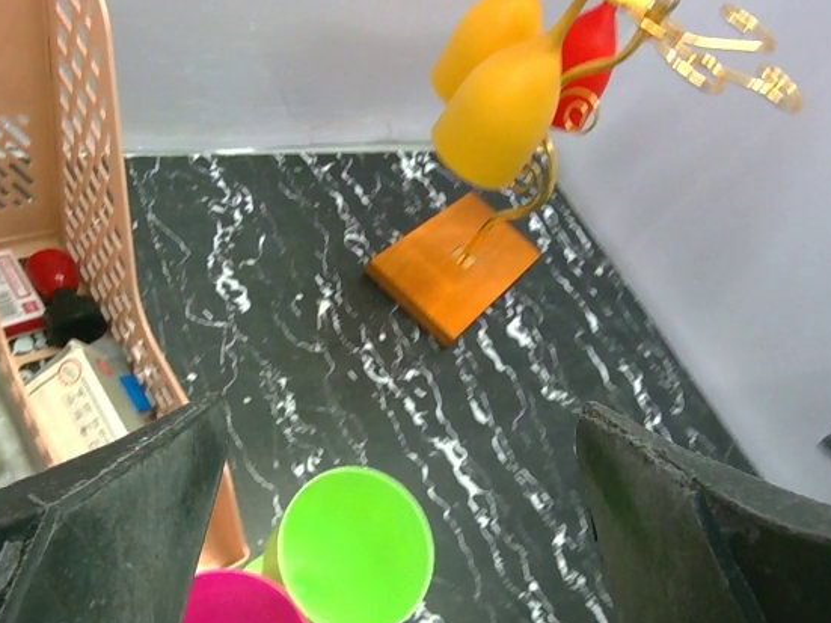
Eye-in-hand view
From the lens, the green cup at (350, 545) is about 0.353 m away.
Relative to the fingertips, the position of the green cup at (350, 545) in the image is lower.
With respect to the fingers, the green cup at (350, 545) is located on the left.
